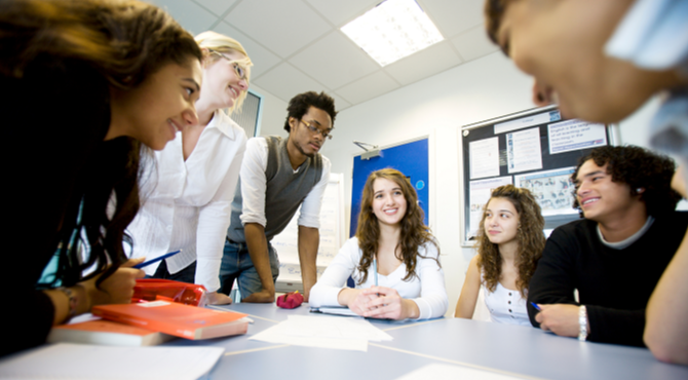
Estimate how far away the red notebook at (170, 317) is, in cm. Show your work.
Opposite edges: (94, 306), (246, 332)
True size ≈ 27.5 cm
Size in the image = sqrt((246 - 94)^2 + (332 - 306)^2) = 154 px
Focal length ≈ 290 px
Depth = focal length * true size / size in the image = 290 * 27.5 / 154 = 51.8 cm
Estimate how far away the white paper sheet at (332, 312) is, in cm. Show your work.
Opposite edges: (309, 311), (361, 316)
True size ≈ 18.2 cm
Size in the image = sqrt((361 - 309)^2 + (316 - 311)^2) = 52 px
Depth = focal length * true size / size in the image = 290 * 18.2 / 52 = 101.5 cm
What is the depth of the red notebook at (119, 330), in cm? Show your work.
Opposite edges: (51, 329), (174, 337)
True size ≈ 17.4 cm
Size in the image = sqrt((174 - 51)^2 + (337 - 329)^2) = 123 px
Depth = focal length * true size / size in the image = 290 * 17.4 / 123 = 41.0 cm
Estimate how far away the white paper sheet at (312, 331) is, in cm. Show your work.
Opposite edges: (266, 328), (392, 339)
True size ≈ 27.1 cm
Size in the image = sqrt((392 - 266)^2 + (339 - 328)^2) = 126 px
Depth = focal length * true size / size in the image = 290 * 27.1 / 126 = 62.4 cm
